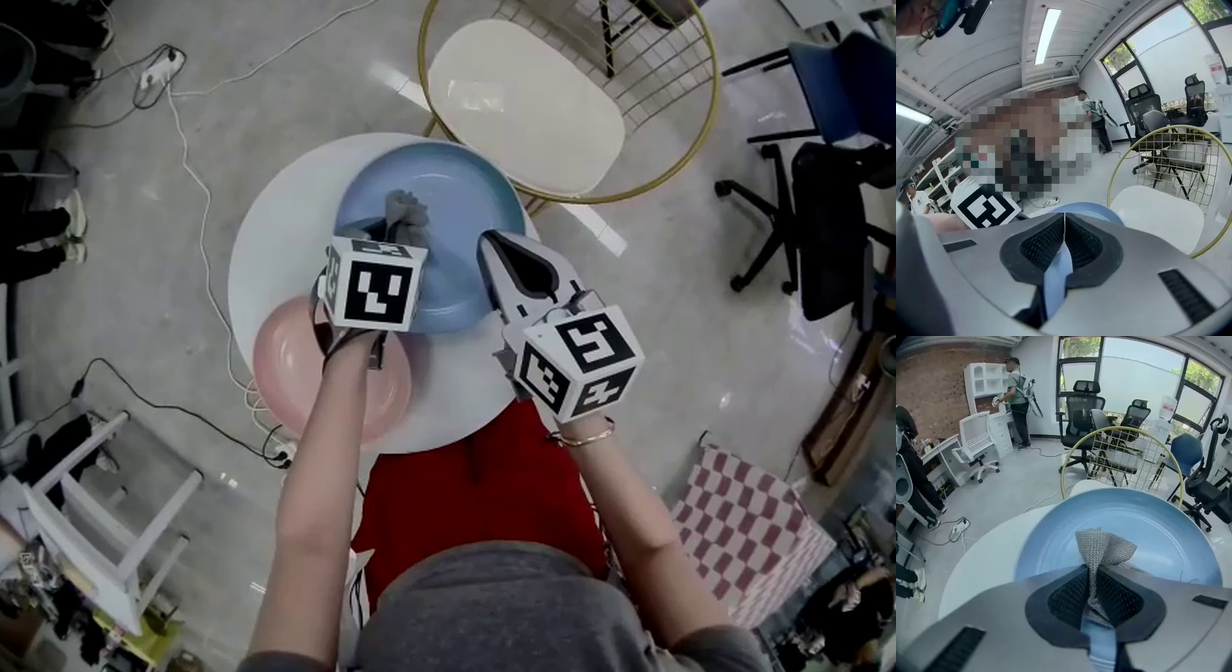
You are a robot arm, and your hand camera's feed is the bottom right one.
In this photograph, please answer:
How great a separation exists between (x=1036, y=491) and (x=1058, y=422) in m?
2.102

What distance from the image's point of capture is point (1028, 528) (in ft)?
0.592

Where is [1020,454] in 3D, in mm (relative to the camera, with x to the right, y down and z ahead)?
(-859, -938, 2044)

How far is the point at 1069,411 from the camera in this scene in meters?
1.235

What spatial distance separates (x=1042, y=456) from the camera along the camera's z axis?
188.9 cm

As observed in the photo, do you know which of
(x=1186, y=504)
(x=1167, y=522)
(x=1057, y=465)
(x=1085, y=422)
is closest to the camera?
(x=1167, y=522)

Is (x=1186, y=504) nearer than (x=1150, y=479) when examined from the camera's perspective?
Yes

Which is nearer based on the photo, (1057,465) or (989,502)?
(989,502)

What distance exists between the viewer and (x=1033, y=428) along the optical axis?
262.0cm

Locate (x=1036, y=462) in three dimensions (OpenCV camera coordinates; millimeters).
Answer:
(-439, -641, 1733)

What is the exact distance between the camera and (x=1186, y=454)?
0.797 m

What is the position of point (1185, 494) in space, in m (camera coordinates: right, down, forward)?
(1.814, -0.180, 1.057)

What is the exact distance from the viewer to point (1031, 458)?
1.859 m

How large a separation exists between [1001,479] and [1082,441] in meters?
1.398

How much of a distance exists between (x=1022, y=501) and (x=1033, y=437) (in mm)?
2384

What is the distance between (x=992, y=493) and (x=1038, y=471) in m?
0.656

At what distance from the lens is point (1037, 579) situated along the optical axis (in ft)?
0.260

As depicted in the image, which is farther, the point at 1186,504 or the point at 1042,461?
the point at 1042,461

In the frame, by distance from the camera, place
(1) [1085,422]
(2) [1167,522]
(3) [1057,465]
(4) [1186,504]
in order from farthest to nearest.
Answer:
(3) [1057,465]
(1) [1085,422]
(4) [1186,504]
(2) [1167,522]

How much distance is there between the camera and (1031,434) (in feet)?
9.080

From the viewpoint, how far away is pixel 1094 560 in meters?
0.079

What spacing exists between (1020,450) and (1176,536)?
259.4 cm

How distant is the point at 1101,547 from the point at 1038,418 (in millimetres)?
3249
